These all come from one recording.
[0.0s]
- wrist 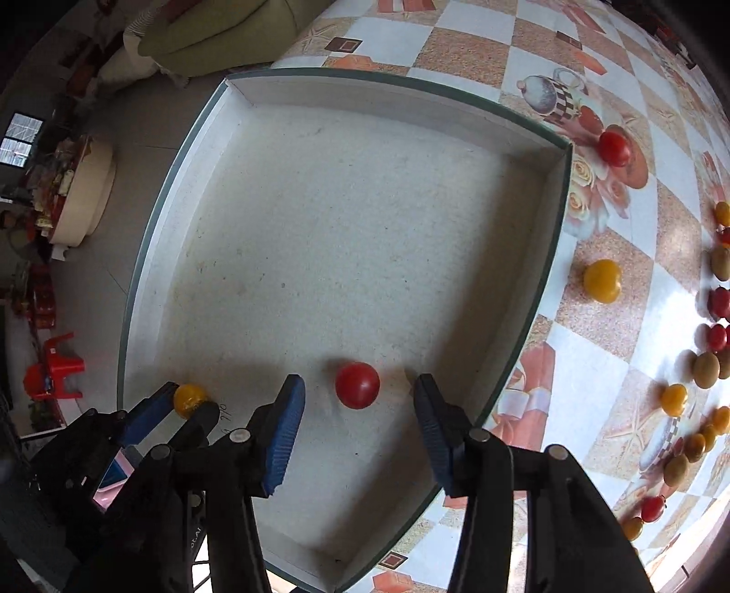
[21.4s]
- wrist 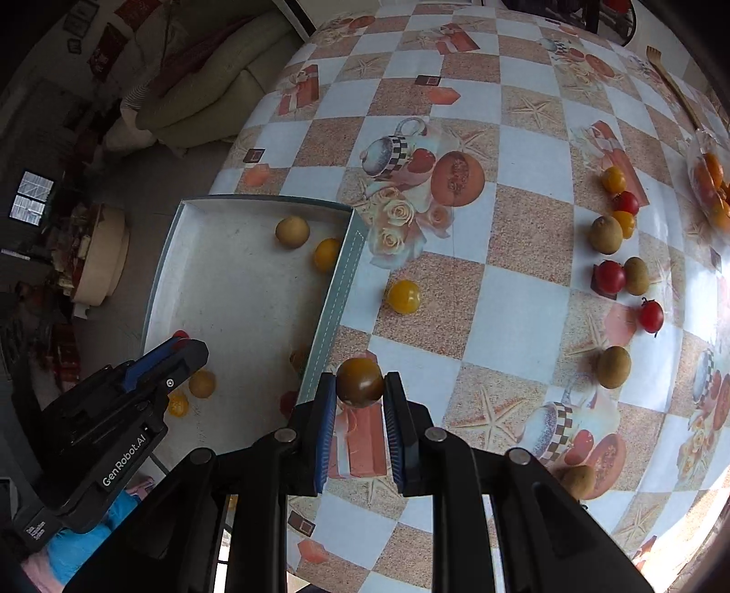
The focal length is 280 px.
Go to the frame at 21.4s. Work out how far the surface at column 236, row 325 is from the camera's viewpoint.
0.23 meters

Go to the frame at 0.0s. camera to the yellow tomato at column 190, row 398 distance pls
0.14 meters

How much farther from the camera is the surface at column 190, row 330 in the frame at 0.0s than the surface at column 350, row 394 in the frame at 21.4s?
0.05 meters

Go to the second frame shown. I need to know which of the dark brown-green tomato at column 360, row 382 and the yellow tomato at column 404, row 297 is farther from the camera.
the yellow tomato

